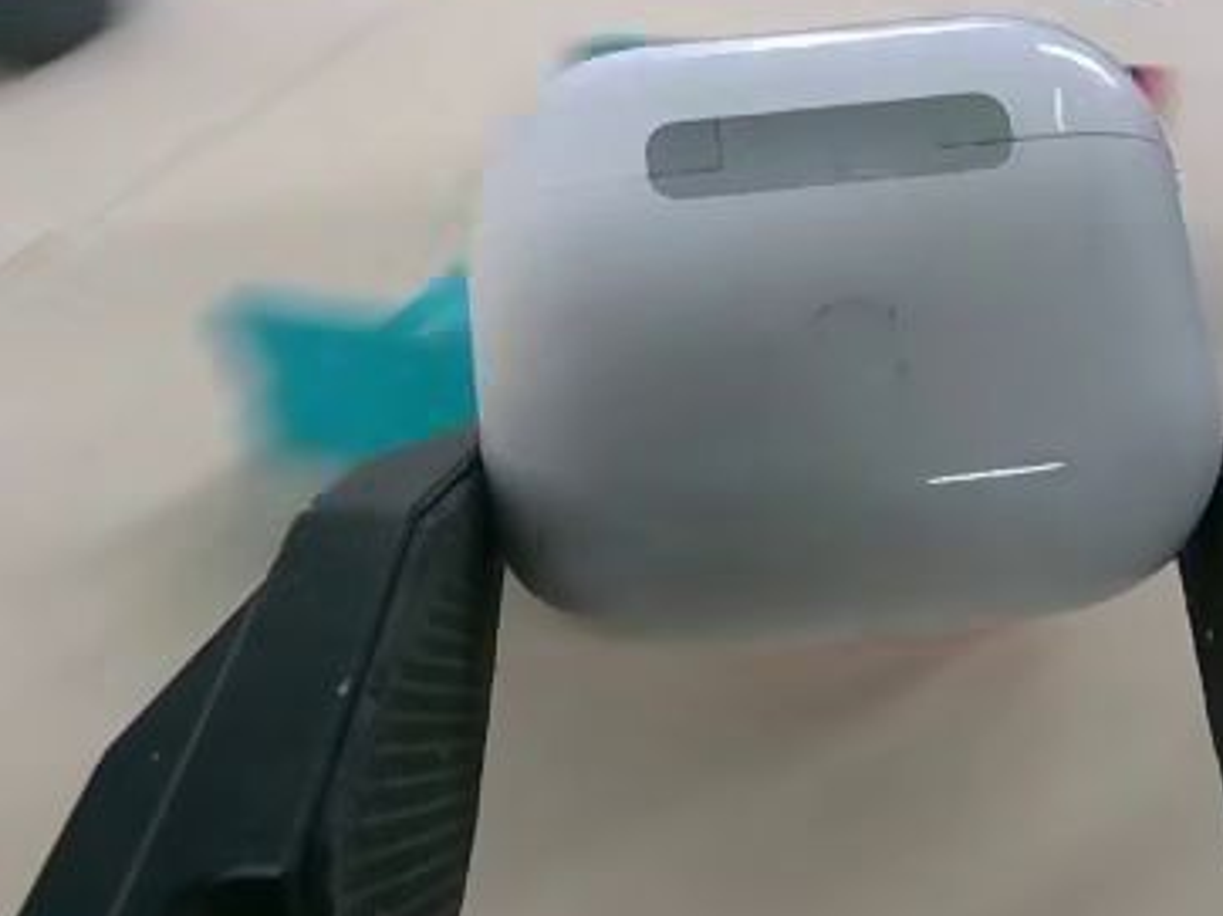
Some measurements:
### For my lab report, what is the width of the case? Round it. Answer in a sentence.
The width of the case is 2 inches.

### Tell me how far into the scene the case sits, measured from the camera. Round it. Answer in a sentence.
The z-distance from the camera to the case is 3 inches.

